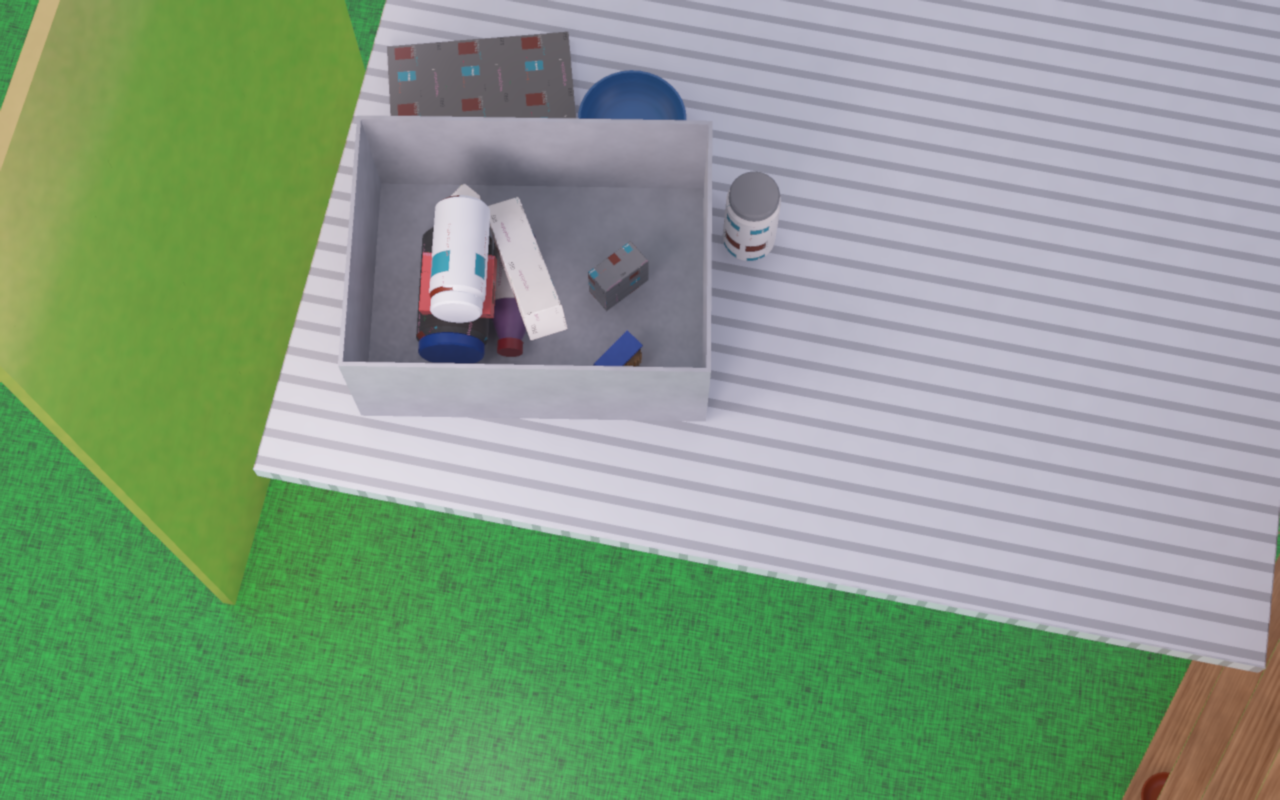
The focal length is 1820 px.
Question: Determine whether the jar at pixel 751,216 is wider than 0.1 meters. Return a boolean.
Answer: false

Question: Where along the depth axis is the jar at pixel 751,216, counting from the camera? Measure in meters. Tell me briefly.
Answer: It's about 2.06 meters away.

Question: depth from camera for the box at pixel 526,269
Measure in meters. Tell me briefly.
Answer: Roughly 2.02 meters from the viewpoint.

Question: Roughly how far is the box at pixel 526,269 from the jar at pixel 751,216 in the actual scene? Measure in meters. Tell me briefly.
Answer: About 0.26 meters apart.

